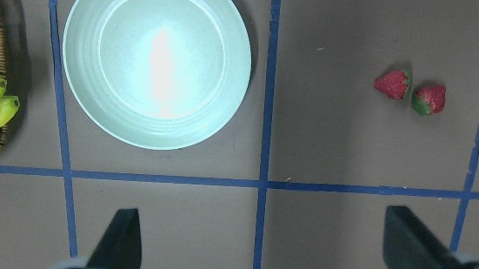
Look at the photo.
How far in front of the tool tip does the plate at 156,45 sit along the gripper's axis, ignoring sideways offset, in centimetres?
29.2 cm
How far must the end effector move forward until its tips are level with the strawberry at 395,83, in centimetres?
26.8 cm
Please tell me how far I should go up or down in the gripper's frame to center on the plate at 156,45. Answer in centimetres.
5.5 cm up
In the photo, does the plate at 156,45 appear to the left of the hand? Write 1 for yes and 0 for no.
1
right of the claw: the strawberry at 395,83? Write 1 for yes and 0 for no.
1
